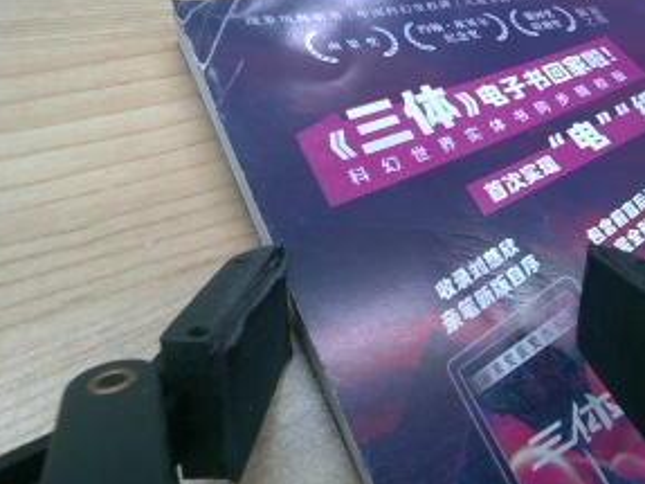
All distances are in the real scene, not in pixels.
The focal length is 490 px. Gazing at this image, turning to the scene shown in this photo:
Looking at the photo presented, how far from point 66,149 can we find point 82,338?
53mm

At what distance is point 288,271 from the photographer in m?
0.10

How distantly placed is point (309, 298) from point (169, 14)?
4.56 inches

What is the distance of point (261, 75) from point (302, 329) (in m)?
0.07

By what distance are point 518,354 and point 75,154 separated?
0.12 meters

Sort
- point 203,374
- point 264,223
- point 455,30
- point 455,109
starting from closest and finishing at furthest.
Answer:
1. point 203,374
2. point 264,223
3. point 455,109
4. point 455,30

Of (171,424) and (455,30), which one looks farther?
(455,30)

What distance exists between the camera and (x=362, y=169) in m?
0.12

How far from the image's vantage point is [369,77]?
0.465 ft

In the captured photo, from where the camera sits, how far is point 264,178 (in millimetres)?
118

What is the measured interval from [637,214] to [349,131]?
0.08 metres

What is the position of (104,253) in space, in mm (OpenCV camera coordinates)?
(-49, 3, 118)

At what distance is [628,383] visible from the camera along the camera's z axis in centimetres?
7.2

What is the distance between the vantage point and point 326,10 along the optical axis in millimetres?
155

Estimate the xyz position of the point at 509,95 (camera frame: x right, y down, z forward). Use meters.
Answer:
(0.058, -0.045, 0.146)

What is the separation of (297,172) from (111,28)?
0.283ft

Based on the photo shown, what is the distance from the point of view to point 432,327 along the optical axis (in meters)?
0.10

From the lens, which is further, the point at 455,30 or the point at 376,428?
the point at 455,30

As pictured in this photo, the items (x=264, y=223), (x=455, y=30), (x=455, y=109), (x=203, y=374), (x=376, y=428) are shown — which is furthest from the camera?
(x=455, y=30)

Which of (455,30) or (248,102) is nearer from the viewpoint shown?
(248,102)

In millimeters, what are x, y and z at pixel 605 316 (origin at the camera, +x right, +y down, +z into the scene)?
(49, 13, 79)

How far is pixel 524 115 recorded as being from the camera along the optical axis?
5.58 inches

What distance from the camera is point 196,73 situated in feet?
0.46
